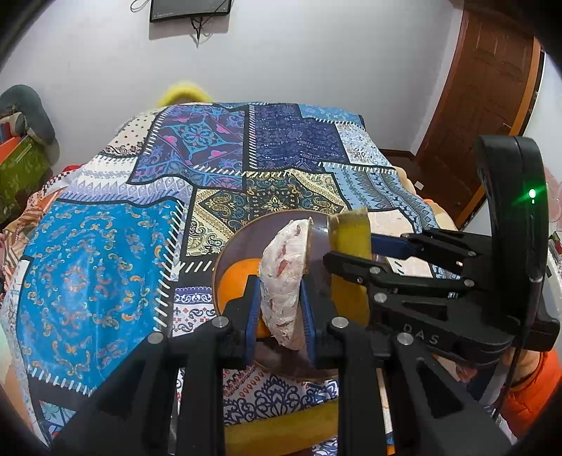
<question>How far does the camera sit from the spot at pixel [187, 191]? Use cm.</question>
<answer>Maybe 28.0 centimeters.</answer>
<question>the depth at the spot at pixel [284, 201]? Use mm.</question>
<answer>318 millimeters, roughly.</answer>
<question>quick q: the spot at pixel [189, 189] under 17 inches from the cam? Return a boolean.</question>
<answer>true</answer>
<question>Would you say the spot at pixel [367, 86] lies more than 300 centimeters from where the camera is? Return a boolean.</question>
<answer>false</answer>
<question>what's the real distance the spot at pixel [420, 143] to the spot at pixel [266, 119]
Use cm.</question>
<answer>Just about 203.3 centimeters.</answer>
